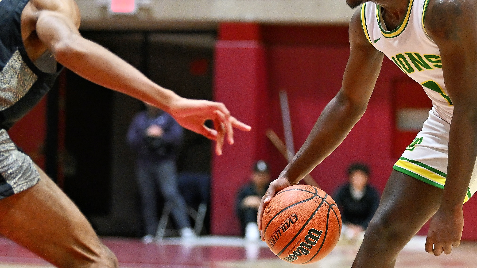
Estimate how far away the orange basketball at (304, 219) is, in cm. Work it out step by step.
Edge pixels: (258, 223), (341, 223)
True size ≈ 30.7 cm
Apparent size = 341 − 258 = 83 px
Focal length ≈ 2320 px
Distance from the camera = focal length × true size / apparent size = 2320 × 30.7 / 83 = 858.1 cm
